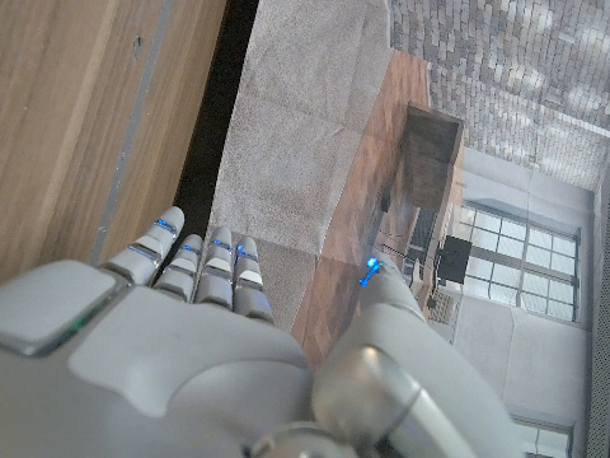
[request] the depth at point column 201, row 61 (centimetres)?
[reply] 42.1 cm
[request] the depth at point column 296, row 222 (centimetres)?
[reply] 48.4 cm
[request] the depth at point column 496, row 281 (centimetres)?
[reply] 58.7 cm
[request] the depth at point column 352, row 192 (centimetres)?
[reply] 51.7 cm
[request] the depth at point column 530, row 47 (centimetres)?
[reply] 65.1 cm
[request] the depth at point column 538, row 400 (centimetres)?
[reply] 59.1 cm
